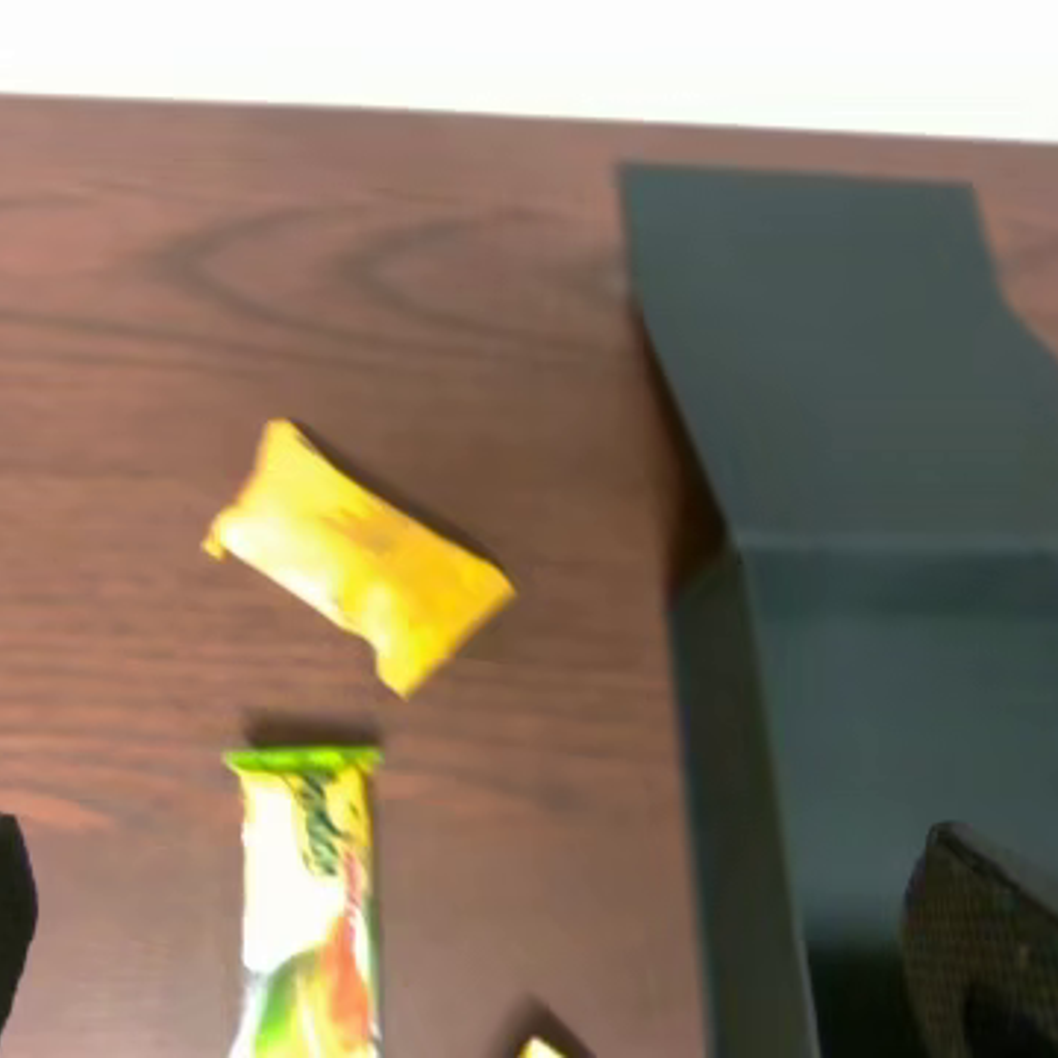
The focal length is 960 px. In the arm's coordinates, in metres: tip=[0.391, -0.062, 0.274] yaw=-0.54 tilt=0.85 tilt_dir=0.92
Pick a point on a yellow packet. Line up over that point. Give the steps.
Yellow packet: pixel (342, 548)
Spot straight below the gripper: (363, 904)
Offset right in the image ~ -0.014 m
Offset up in the image ~ 0.129 m
Image right, in the arm's axes = (cos(yaw), sin(yaw)) = (cos(-0.54), sin(-0.54)) = (0.858, -0.514)
Image up, in the arm's axes = (-sin(yaw), cos(yaw)) = (0.514, 0.858)
Move = offset right * image right + offset up * image up = -0.014 * (0.858, -0.514) + 0.129 * (0.514, 0.858) = (0.054, 0.118) m
Goal = tip + move = (0.391, -0.062) + (0.054, 0.118) = (0.445, 0.056) m
Distance to move = sqrt(0.054**2 + 0.118**2) = 0.130 m
Already lined up (within 0.02 m)? 0.130 >= 0.02, so no
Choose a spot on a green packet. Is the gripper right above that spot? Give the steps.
Green packet: pixel (310, 936)
Spot straight below the gripper: (363, 904)
Offset right in the image ~ -0.019 m
Offset up in the image ~ -0.010 m
Image right, in the arm's axes = (cos(yaw), sin(yaw)) = (cos(-0.54), sin(-0.54)) = (0.858, -0.514)
Image up, in the arm's axes = (-sin(yaw), cos(yaw)) = (0.514, 0.858)
Move = offset right * image right + offset up * image up = -0.019 * (0.858, -0.514) + (-0.010) * (0.514, 0.858) = (-0.021, 0.001) m
Goal = tip + move = (0.391, -0.062) + (-0.021, 0.001) = (0.370, -0.061) m
Distance to move = sqrt((-0.021)**2 + 0.001**2) = 0.021 m
Lined up (within 0.02 m)? 0.021 >= 0.02, so no
